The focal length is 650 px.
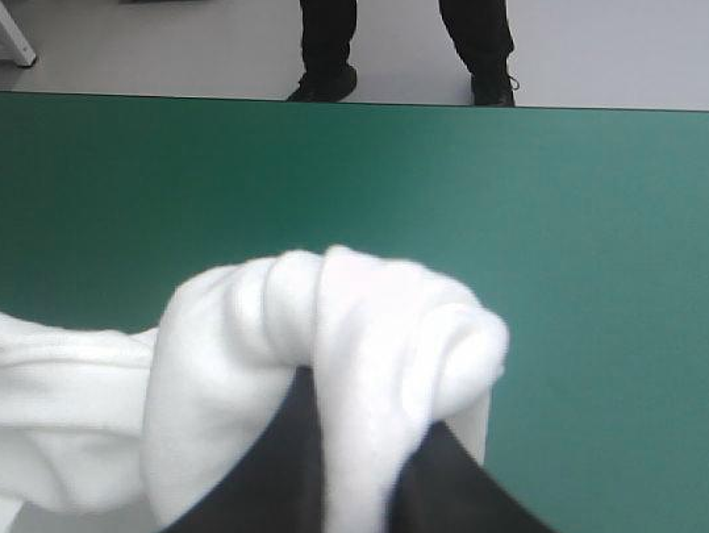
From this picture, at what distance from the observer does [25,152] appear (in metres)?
0.707

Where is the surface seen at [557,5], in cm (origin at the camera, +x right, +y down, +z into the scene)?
(55.1, -70.9, 175.9)

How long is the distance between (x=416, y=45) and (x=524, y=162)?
3.770 feet

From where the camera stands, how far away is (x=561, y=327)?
50.7 cm

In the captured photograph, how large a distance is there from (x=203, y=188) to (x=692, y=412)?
0.454 metres

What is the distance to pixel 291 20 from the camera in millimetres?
1971

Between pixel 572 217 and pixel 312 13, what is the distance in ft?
3.106

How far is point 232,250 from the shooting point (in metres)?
0.590

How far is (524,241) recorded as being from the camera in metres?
0.554

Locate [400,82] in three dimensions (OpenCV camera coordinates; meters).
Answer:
(0.113, -0.452, 1.579)

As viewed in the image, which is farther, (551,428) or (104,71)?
(104,71)

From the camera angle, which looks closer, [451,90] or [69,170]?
[69,170]

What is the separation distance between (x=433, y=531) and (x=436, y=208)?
20.67 inches

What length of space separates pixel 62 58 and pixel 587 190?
78.28 inches

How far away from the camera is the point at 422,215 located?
584 millimetres

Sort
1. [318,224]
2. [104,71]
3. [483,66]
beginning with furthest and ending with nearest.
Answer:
[104,71], [483,66], [318,224]

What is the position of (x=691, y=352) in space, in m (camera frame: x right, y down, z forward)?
(0.244, 0.062, 0.481)

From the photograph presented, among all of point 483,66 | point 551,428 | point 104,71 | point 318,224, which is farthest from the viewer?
point 104,71

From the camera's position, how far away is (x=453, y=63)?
62.63 inches

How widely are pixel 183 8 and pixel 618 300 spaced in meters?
1.993

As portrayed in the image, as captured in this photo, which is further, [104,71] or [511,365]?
[104,71]

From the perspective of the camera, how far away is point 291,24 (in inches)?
77.05

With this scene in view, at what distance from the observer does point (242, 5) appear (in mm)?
2066
